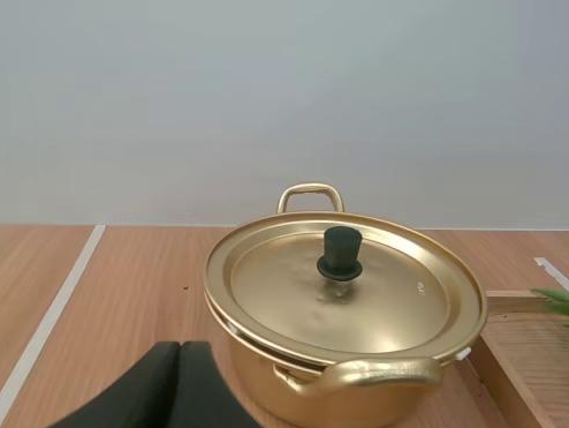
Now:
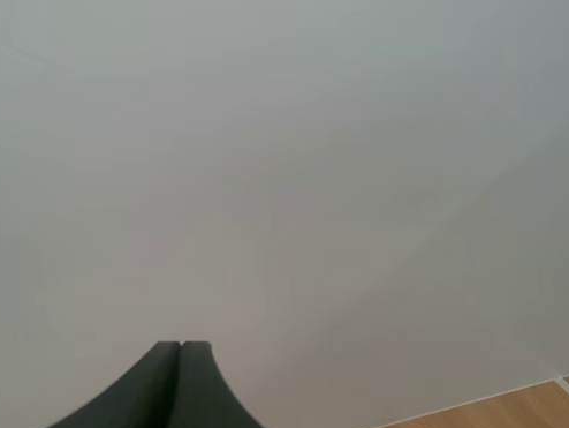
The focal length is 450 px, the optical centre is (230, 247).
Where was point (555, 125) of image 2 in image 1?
out of view
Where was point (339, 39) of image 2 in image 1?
out of view
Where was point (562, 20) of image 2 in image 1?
out of view
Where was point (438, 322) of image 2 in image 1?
[537, 78]
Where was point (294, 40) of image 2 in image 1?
out of view
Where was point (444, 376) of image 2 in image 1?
[521, 174]
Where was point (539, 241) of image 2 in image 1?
out of view
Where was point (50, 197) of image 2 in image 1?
out of view
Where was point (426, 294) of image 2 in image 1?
[537, 21]
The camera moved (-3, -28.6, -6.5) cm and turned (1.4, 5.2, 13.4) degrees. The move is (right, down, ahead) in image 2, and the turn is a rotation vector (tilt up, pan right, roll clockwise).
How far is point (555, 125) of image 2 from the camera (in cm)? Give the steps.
Same point in image 1: out of view, so can't triangulate
Depth ≈ 38.7 cm
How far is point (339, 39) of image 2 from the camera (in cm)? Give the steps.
Same point in image 1: out of view, so can't triangulate
Depth ≈ 32.2 cm
